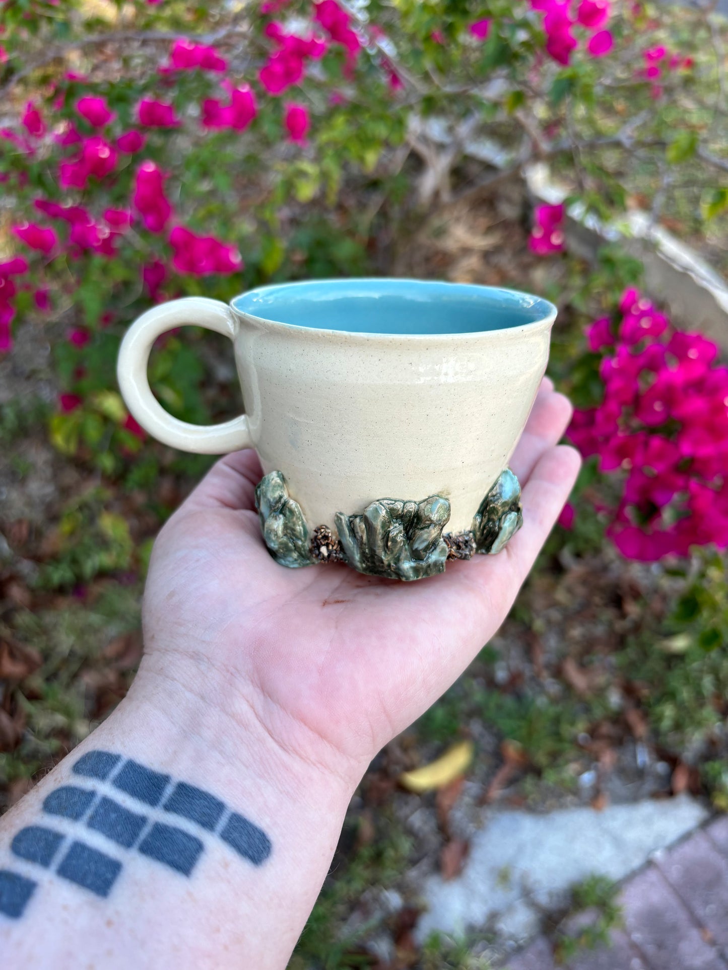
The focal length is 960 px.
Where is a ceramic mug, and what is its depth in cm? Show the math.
Location: (367, 412)
Edge pixels: (119, 369), (515, 438)
Span in the image = sqrt((515 - 119)**2 + (438 - 369)**2) = 402 px
Real span ~ 12.2 cm
Distance = focal length * real span / span in the image = 960 * 12.2 / 402 = 29.1 cm
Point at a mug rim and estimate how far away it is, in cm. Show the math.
Location: (389, 338)
Edge pixels: (229, 303), (555, 314)
Span in the image = sqrt((555 - 229)**2 + (314 - 303)**2) = 326 px
Real span ~ 9.1 cm
Distance = focal length * real span / span in the image = 960 * 9.1 / 326 = 26.8 cm
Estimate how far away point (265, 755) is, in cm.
28.3
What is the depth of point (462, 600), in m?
0.316
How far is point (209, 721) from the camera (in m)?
0.285
